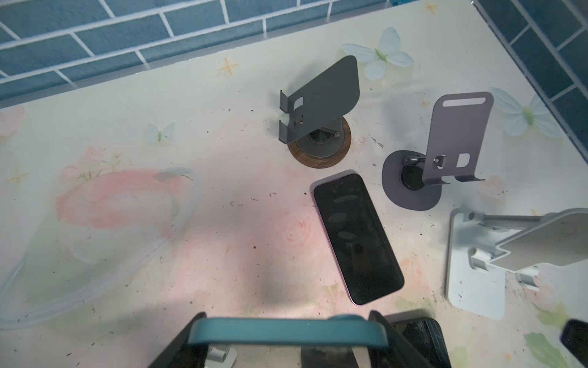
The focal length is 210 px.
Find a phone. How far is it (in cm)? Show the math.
Position in the image: (360, 244)
Edge pixels: (331, 248), (382, 228)
Size in the image = √((382 - 331)² + (248 - 228)²) = 55 px
Physical size ≈ 7.1 cm
Depth = focal length · physical size / size in the image = 210 · 7.1 / 55 = 27.1 cm
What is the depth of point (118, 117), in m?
0.314
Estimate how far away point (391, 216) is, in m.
0.279
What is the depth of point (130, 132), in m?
0.308
